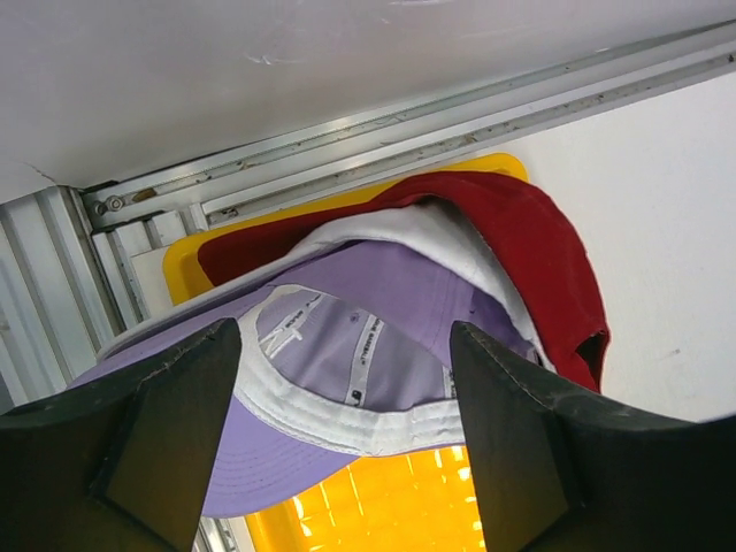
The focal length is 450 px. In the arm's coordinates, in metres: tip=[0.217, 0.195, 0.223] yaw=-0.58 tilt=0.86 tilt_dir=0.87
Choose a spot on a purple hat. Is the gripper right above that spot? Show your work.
Purple hat: at (346, 378)
Going straight down, the gripper lands at: (321, 298)
Gap right in the picture ~ 0.017 m
Gap up in the picture ~ -0.055 m
Picture right, in the arm's axes = (cos(yaw), sin(yaw)) = (cos(-0.58), sin(-0.58)) = (0.836, -0.548)
Picture up, in the arm's axes = (-sin(yaw), cos(yaw)) = (0.548, 0.836)
Move = gap right * picture right + gap up * picture up = 0.017 * (0.836, -0.548) + (-0.055) * (0.548, 0.836) = (-0.016, -0.055) m
Goal = tip + move = (0.217, 0.195) + (-0.016, -0.055) = (0.201, 0.140) m
Distance to move = sqrt((-0.016)**2 + (-0.055)**2) = 0.057 m
Lined up (within 0.02 m)? 0.057 >= 0.02, so no
